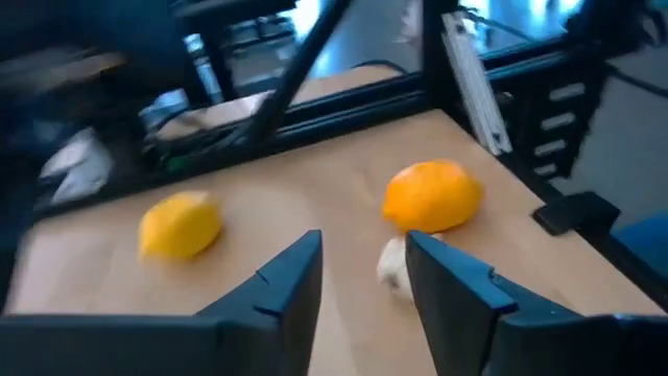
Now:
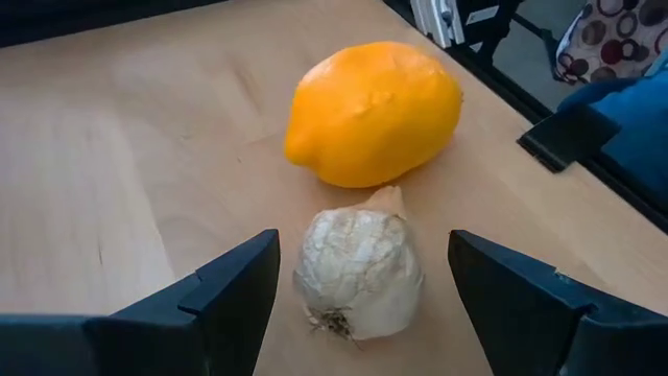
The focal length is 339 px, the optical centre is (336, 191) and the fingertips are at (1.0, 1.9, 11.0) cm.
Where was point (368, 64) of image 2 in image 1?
[423, 172]
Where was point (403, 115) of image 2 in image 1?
[438, 197]
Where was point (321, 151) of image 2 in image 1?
[397, 213]
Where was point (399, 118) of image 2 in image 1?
[436, 198]
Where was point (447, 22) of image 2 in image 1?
[497, 139]
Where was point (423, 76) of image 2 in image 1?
[451, 178]
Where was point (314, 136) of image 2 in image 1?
[394, 205]
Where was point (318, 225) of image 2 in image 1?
[389, 243]
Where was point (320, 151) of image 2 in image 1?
[397, 213]
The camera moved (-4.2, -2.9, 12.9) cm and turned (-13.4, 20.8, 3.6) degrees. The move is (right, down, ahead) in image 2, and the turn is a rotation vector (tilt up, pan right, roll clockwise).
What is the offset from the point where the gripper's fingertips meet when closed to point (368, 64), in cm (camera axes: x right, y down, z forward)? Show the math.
Match in image 1: (423, 172)
Lens distortion: small
Corrected for the turn = (423, 172) rotated by (13.4, -20.8, -3.6) degrees = (294, 89)
Shift in x = 294 - 368 = -74 px
Pixels from centre = 294 - 336 = -42 px
Depth = (focal length × move right - pixels from centre × move ahead) / shift = (339 × (-4.2) - (-42) × 12.9) / (-74) = (-1423.8 - (-541.8)) / (-74) = -882 / (-74) = 11.9 cm
Right of the camera = (x - centre x) × depth / focal length = (368 - 336) × 11.9 / 339 = 1.1 cm
Down from the camera = (y - centre y) × depth / focal length = (64 - 191) × 11.9 / 339 = -4.5 cm
Offset = (right, down, depth) - fingertips = (1.1, -4.5, 11.9) - (1.0, 1.9, 11.0) = (0.1, -6.4, 0.9) cm
Between the fingers? no
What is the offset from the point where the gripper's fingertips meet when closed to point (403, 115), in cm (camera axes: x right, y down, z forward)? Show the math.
Match in image 1: (438, 197)
Lens distortion: small
Corrected for the turn = (438, 197) rotated by (13.4, -20.8, -3.6) degrees = (310, 115)
Shift in x = 310 - 403 = -93 px
Pixels from centre = 310 - 336 = -26 px
Depth = (focal length × move right - pixels from centre × move ahead) / shift = (339 × (-4.2) - (-26) × 12.9) / (-93) = (-1423.8 - (-335.4)) / (-93) = -1088.4 / (-93) = 11.7 cm
Right of the camera = (x - centre x) × depth / focal length = (403 - 336) × 11.7 / 339 = 2.3 cm
Down from the camera = (y - centre y) × depth / focal length = (115 - 191) × 11.7 / 339 = -2.6 cm
Offset = (right, down, depth) - fingertips = (2.3, -2.6, 11.7) - (1.0, 1.9, 11.0) = (1.3, -4.5, 0.7) cm
Between the fingers? no
